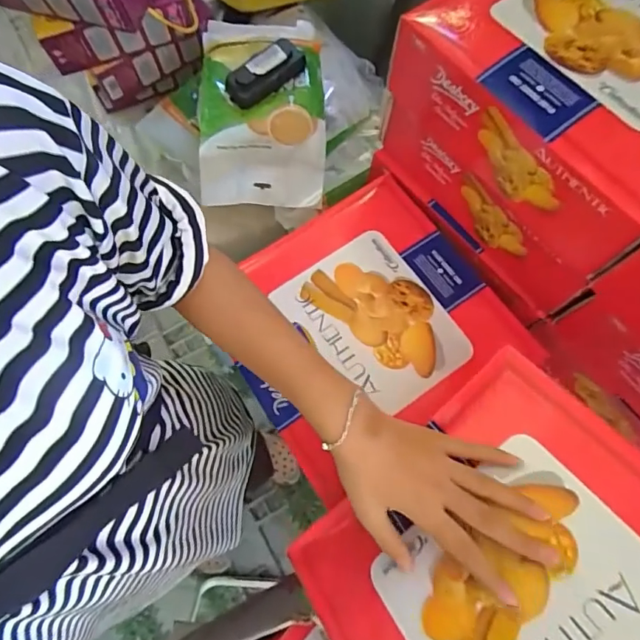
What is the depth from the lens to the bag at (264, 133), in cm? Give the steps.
Edges: (264, 24), (264, 207)
Physical size across the line of sight ≈ 24.4 cm
Size in the image = 207 − 24 = 183 px
Focal length ≈ 470 px
Distance from the camera = focal length × physical size ÷ size in the image = 470 × 24.4 ÷ 183 = 62.7 cm
